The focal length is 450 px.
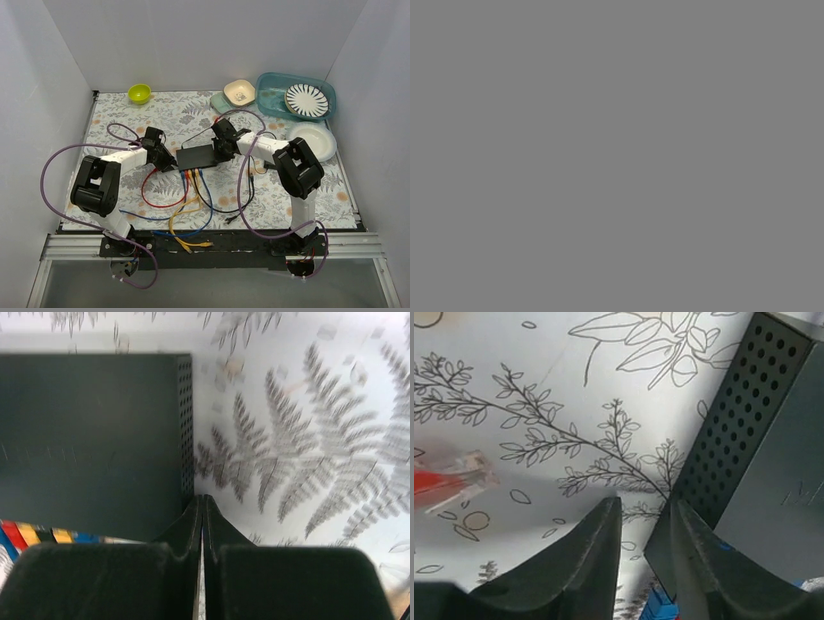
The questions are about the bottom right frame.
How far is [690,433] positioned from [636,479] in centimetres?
2.3

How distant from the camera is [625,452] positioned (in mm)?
139

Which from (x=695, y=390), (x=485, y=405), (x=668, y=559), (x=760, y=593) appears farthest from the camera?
(x=668, y=559)

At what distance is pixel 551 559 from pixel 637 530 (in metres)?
0.08

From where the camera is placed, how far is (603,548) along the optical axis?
0.333ft

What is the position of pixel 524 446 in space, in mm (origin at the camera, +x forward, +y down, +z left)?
(123, -5, 25)

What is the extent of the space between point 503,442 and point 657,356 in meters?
0.05

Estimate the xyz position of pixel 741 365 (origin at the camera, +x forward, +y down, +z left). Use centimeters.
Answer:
(13.1, -3.0, -3.7)

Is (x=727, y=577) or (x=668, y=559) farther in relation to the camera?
(x=668, y=559)

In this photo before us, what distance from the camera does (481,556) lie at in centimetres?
14.1

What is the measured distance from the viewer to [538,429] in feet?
0.40

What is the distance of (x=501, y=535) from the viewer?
13.9cm

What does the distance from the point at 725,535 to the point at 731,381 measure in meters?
0.05

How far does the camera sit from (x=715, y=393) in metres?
0.14

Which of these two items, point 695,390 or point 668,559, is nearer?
point 695,390

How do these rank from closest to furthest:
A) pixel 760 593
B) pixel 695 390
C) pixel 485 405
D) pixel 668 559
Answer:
1. pixel 760 593
2. pixel 485 405
3. pixel 695 390
4. pixel 668 559

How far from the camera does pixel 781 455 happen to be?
135mm

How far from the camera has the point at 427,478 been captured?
100 mm

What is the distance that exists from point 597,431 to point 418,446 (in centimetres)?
4.7

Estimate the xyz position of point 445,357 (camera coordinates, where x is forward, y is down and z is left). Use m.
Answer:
(0.101, -0.024, 0.039)

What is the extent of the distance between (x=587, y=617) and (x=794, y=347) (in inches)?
3.48

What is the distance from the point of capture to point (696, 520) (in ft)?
0.39

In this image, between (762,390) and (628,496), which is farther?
(628,496)
